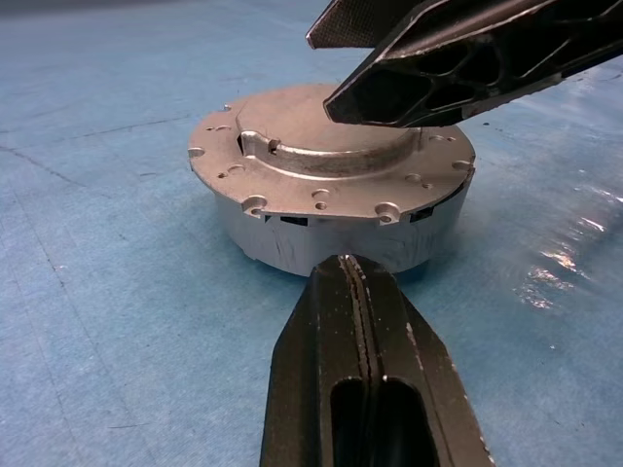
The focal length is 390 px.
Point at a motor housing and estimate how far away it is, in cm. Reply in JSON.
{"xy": [342, 238], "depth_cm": 10.8}
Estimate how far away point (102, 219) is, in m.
0.154
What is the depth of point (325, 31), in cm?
14.4
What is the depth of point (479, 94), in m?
0.088
